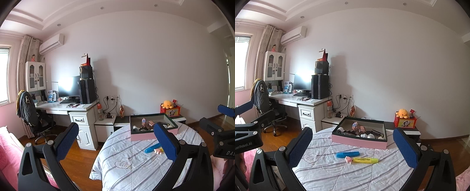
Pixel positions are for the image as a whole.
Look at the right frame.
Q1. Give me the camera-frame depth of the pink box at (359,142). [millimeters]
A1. 418 mm

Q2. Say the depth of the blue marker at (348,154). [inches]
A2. 14 in

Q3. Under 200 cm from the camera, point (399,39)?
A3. yes

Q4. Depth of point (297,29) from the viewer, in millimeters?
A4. 1522 mm

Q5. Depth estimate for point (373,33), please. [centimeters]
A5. 137 cm

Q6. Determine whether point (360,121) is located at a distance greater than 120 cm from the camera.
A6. no

